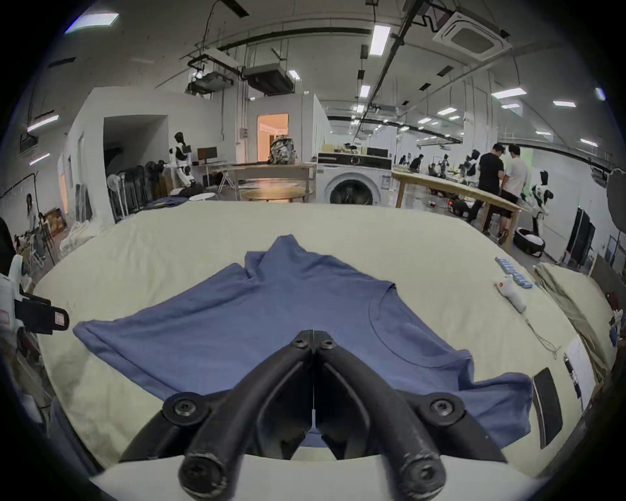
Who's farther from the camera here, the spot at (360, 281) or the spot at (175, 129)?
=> The spot at (175, 129)
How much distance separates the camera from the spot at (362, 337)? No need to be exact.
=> 26 centimetres
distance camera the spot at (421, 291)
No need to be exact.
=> 35 centimetres
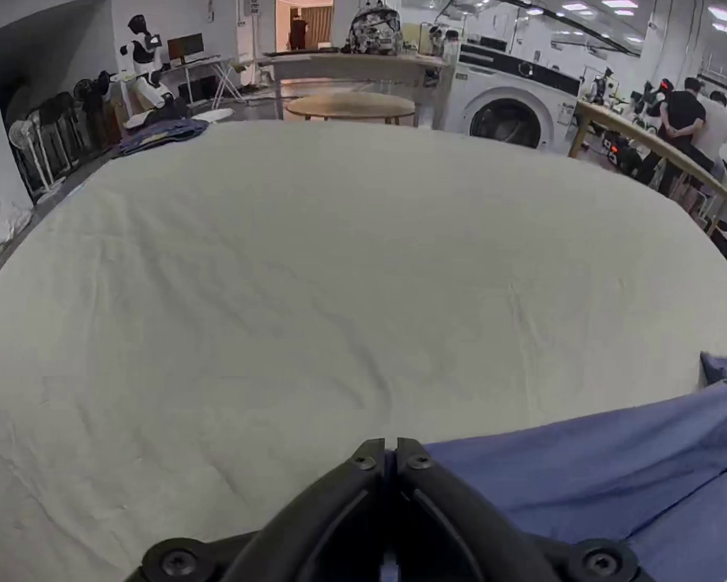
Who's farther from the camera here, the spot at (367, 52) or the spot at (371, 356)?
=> The spot at (367, 52)
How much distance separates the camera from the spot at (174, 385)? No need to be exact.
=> 23 centimetres
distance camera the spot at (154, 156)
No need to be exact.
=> 60 centimetres
